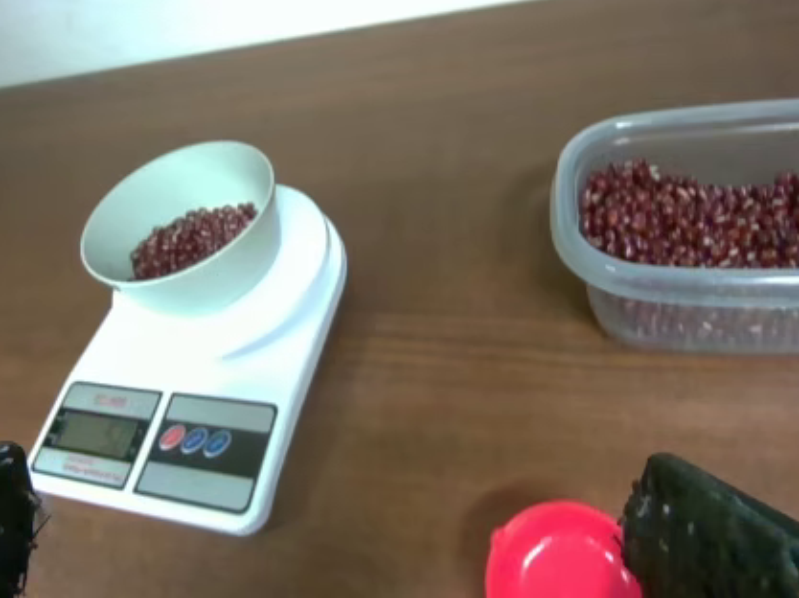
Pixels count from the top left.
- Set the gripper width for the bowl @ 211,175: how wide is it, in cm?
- ~11.9 centimeters
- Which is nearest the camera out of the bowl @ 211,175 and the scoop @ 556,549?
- The scoop
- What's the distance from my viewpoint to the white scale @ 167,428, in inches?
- ~13.2 inches
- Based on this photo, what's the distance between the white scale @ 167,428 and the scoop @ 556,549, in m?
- ~0.203 meters
